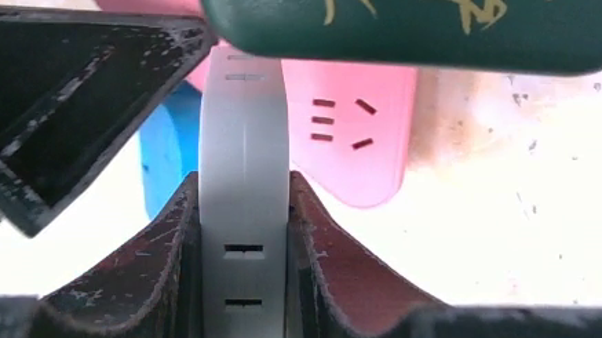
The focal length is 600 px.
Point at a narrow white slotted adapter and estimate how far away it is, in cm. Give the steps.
Position in the image: (243, 177)
Edge pixels: (199, 210), (288, 206)
Span in the image = sqrt((288 - 199)^2 + (210 - 206)^2) = 89 px
Physical span ≈ 1.7 cm
Depth = focal length * physical span / span in the image = 600 * 1.7 / 89 = 11.5 cm
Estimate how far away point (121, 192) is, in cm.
34.5
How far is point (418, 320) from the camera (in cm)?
3.5
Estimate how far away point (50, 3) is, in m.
0.335
